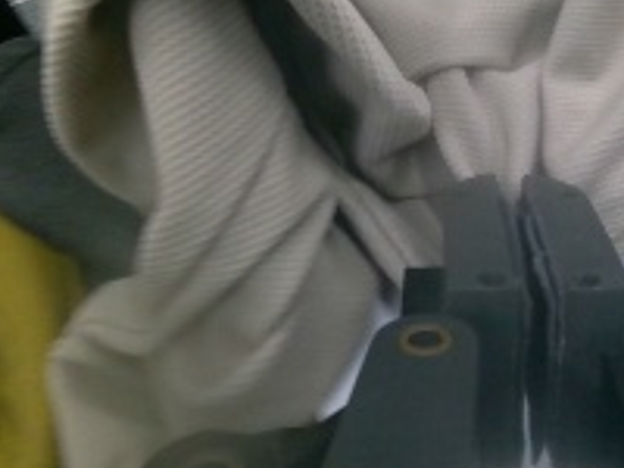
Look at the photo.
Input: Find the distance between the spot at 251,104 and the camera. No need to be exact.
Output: 10 cm
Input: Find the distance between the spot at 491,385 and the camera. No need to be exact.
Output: 8 cm
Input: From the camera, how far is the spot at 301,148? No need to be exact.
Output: 11 cm
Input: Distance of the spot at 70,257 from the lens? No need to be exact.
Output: 23 cm
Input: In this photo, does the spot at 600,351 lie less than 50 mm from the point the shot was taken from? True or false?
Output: false
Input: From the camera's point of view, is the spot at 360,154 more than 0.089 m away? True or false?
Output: true
